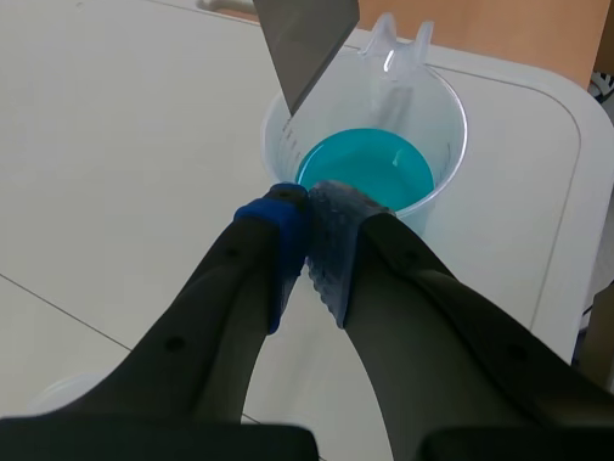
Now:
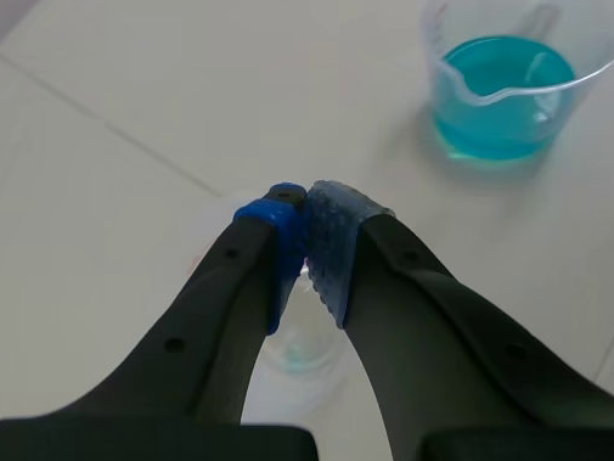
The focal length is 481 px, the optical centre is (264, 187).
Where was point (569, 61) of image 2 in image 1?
[424, 155]
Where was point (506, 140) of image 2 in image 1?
hidden
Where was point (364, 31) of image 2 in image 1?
[231, 124]
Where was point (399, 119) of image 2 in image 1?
hidden
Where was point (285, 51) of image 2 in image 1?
[153, 153]
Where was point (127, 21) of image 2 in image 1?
out of view
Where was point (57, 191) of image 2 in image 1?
out of view
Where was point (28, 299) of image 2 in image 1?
out of view
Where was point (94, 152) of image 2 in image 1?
out of view
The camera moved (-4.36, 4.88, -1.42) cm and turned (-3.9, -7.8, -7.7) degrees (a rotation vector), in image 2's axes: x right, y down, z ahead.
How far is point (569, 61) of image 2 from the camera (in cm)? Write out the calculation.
Match in image 1: (424, 155)
Lens distortion: small
Without the rotation = (424, 155) rotated by (3.9, 7.8, 7.7) degrees = (507, 147)
Shift in y = 147 - 61 = 86 px
Pixels from centre = 147 - 187 = -40 px
Depth = (focal length * move down - pixels from centre * move ahead) / shift = (481 * 4.88 - (-40) * (-1.42)) / 86 = (2347.28 - 56.8) / 86 = 2290.48 / 86 = 26.6 cm
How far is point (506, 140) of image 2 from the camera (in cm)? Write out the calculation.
Match in image 1: hidden, so can't triangulate
Depth by eye: about 26.2 cm
